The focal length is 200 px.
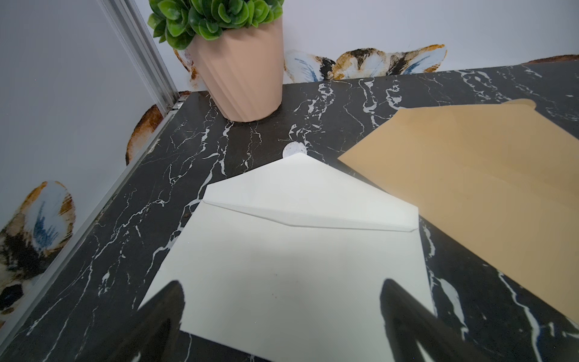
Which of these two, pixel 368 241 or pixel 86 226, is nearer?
pixel 368 241

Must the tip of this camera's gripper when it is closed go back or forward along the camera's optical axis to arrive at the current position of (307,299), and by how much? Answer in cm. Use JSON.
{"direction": "forward", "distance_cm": 5.9}

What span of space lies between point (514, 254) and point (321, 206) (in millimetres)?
150

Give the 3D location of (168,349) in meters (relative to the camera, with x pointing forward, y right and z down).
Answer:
(0.083, -0.047, 0.067)

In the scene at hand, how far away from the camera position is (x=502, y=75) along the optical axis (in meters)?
0.314

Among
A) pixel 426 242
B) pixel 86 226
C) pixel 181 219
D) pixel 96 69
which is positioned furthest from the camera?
pixel 96 69

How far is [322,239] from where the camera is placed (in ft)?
0.592

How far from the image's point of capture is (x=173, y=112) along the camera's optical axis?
41.4 centimetres

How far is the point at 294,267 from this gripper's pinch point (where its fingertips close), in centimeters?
7.8

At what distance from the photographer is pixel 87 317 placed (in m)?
0.166

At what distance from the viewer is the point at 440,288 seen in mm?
149

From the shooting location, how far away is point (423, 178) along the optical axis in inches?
8.25

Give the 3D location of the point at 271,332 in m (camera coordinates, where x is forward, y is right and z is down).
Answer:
(0.144, -0.009, 0.104)

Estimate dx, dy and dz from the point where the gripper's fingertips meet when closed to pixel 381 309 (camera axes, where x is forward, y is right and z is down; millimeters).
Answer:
(1, 47, 9)

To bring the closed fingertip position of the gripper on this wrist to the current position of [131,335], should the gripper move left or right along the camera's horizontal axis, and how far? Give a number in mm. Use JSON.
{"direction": "left", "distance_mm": 49}

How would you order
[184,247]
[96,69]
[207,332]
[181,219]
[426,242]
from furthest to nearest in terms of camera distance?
1. [96,69]
2. [181,219]
3. [184,247]
4. [426,242]
5. [207,332]

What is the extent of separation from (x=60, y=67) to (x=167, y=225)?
0.877ft

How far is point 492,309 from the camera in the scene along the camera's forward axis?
13.8 cm

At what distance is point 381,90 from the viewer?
0.330 metres

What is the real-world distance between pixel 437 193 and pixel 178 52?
0.480 m

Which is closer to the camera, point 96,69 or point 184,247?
point 184,247

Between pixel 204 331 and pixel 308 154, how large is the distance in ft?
0.637

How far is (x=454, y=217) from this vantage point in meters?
0.181

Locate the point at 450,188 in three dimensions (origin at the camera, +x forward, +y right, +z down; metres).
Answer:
(0.198, 0.164, 0.011)

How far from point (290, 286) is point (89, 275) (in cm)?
19.0

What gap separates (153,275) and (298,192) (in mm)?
150

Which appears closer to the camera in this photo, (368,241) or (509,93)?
(368,241)
